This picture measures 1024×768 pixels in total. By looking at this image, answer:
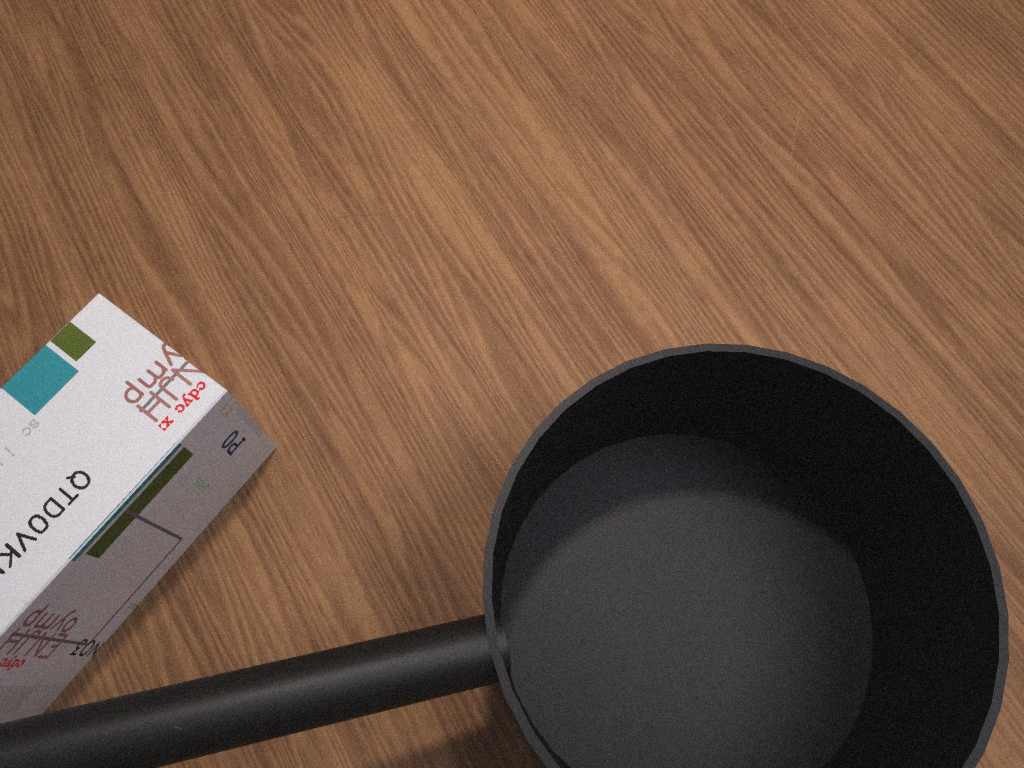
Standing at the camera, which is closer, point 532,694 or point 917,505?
point 917,505

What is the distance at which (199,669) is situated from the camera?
0.347 m

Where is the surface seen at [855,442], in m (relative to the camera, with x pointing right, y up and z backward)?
(0.132, -0.023, -0.319)

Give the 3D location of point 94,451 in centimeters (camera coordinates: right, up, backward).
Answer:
(-15.3, -2.5, -30.3)

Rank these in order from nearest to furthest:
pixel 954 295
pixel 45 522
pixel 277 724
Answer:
pixel 277 724 → pixel 45 522 → pixel 954 295

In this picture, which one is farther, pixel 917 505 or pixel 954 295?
pixel 954 295

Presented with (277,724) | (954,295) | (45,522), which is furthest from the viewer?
(954,295)

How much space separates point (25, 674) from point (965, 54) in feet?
1.818

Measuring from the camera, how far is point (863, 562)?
0.356 meters

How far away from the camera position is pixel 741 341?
1.325ft

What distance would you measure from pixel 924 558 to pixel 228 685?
248mm

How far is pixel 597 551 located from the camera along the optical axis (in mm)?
362

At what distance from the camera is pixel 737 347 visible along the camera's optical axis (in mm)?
299

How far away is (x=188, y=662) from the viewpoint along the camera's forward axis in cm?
34.8

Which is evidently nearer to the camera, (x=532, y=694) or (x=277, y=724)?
(x=277, y=724)

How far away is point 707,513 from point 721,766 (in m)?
0.103

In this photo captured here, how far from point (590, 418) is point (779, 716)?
14.6cm

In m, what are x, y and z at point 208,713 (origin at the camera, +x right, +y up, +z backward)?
(-0.088, -0.095, -0.239)

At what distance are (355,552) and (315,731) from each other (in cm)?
7.4

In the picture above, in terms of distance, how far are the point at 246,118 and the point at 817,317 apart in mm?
318

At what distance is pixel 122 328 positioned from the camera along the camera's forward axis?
0.321 meters

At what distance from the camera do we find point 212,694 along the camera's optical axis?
24.2 cm

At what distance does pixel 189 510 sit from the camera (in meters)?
0.345
